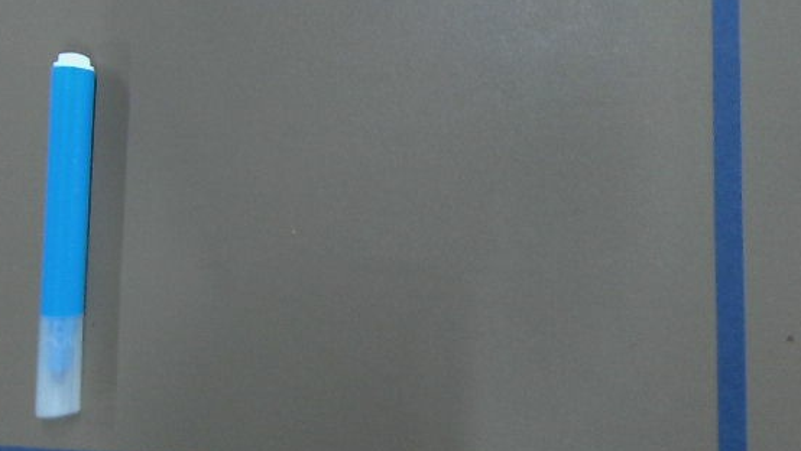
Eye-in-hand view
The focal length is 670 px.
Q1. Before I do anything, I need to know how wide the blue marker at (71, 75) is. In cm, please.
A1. 1.5 centimetres.

